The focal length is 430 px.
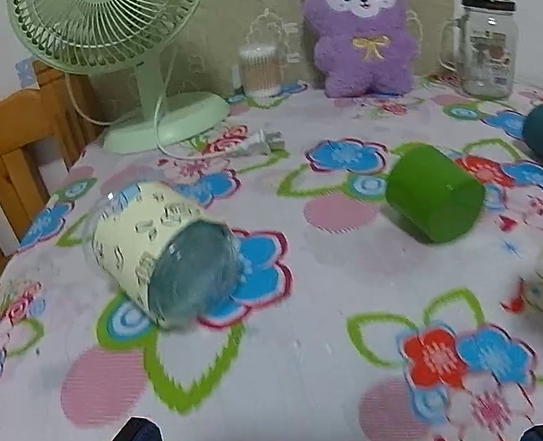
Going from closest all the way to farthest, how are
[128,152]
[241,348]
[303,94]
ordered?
[241,348] < [128,152] < [303,94]

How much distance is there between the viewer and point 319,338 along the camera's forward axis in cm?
21.3

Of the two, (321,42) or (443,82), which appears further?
(443,82)

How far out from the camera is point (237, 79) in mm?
625

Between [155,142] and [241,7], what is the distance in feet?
0.816

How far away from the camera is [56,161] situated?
65.9 centimetres

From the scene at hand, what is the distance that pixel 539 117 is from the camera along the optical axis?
335 mm

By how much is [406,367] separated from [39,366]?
218mm

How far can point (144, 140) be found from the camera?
49.6cm

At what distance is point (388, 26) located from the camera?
1.649ft

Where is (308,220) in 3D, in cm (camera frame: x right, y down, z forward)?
(2.6, 0.0, 30.7)

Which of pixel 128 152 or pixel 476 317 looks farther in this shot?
pixel 128 152

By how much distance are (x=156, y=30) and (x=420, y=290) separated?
37.1cm

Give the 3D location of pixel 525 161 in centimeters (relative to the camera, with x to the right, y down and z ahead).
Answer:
(23.3, -6.5, 35.0)

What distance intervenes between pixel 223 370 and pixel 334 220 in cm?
14.0

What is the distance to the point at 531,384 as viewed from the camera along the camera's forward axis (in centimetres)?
16.3

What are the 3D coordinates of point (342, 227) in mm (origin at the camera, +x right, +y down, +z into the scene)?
(49, 4, 294)

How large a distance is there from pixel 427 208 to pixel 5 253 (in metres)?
0.800

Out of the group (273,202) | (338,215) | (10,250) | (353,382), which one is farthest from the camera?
(10,250)

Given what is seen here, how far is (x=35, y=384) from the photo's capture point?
0.217 metres

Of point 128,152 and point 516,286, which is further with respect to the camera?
point 128,152

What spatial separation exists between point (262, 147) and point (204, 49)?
0.279 meters

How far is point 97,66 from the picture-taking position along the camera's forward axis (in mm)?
422
